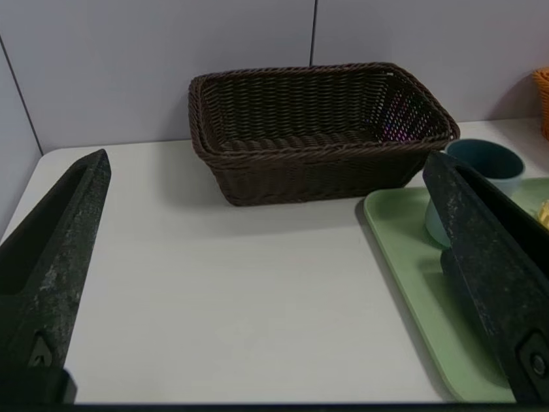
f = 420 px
How far is the dark brown basket from me, looking through this camera (metres)? Just the number. 0.621
The dark brown basket — real length (metres)? Just the number. 0.295
